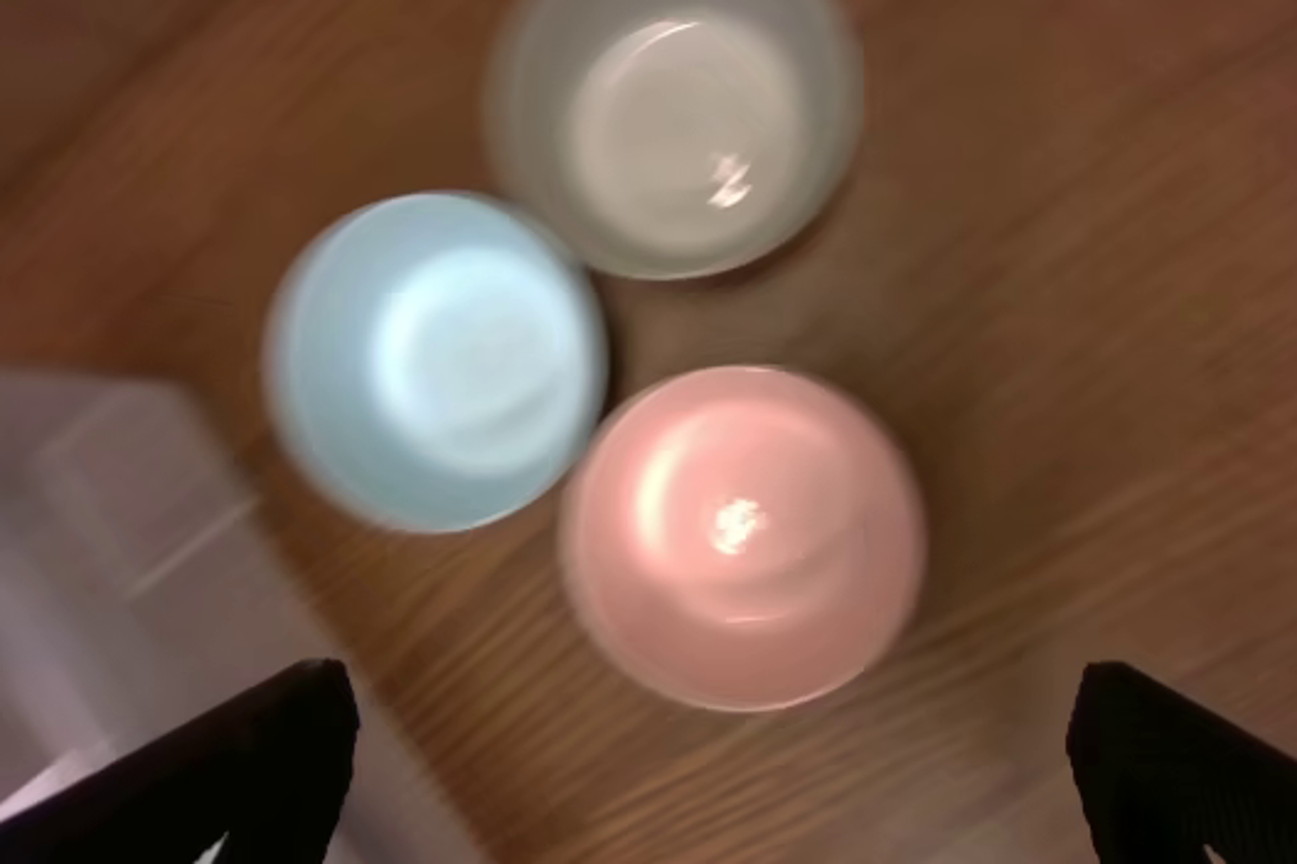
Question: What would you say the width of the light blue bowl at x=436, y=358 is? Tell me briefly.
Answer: I'd say 0.134 meters.

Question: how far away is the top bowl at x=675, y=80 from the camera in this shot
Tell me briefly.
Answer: Roughly 0.324 meters.

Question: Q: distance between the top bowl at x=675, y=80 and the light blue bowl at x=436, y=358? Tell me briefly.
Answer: My estimate is 0.153 meters.

